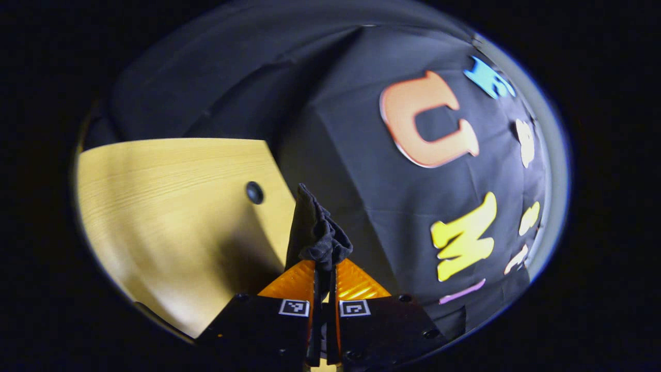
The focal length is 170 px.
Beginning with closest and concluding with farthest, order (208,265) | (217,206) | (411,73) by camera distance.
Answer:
(208,265)
(217,206)
(411,73)

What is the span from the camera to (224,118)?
16.34 inches

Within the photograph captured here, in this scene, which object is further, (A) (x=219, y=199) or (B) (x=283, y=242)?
(B) (x=283, y=242)

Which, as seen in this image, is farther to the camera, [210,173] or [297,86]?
[297,86]

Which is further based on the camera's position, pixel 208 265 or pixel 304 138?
pixel 304 138

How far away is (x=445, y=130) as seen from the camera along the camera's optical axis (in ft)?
1.12

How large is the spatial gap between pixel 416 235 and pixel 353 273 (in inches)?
16.38

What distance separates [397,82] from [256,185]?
46.1 centimetres

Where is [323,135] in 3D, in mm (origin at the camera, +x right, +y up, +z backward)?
(-17, 150, -385)

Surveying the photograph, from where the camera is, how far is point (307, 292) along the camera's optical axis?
0.07m

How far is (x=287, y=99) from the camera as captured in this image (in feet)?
1.26

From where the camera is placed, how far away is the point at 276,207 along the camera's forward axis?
369 millimetres

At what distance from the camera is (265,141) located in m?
0.45

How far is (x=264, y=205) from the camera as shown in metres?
0.33

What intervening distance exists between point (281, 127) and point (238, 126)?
0.541 feet

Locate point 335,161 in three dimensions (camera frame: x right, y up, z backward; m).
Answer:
(0.013, 0.077, -0.398)

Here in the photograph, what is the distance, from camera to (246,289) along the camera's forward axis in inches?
7.56

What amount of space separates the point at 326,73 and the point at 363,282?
48.2cm

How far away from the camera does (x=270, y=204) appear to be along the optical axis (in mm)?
356

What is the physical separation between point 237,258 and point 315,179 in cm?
28.2

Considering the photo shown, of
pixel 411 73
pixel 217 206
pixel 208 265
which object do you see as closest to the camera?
pixel 208 265

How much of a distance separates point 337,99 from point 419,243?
20.45 inches

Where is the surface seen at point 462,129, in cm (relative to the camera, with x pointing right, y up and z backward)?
(38.0, 19.4, -32.9)
